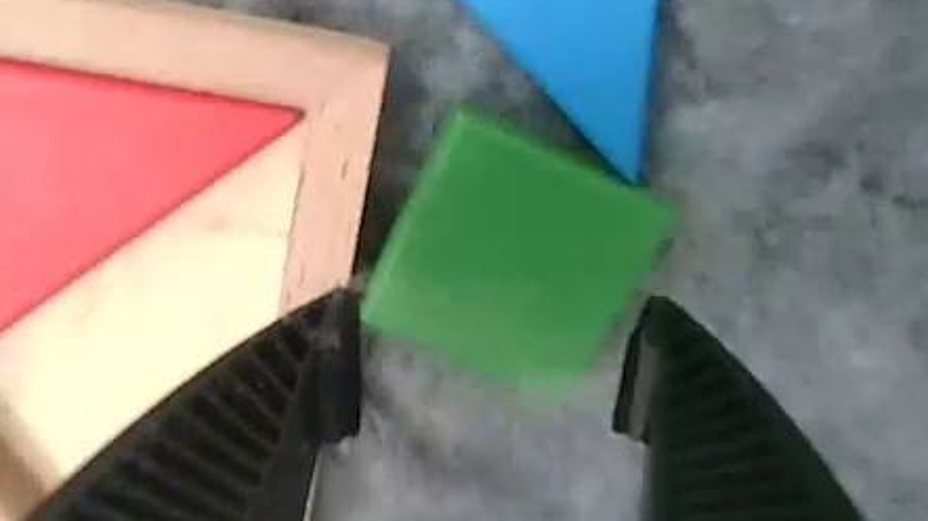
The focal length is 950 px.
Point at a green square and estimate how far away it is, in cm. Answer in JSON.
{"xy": [515, 259], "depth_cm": 13.6}
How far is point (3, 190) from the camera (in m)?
0.133
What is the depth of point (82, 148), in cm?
13.1
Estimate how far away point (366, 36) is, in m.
0.137
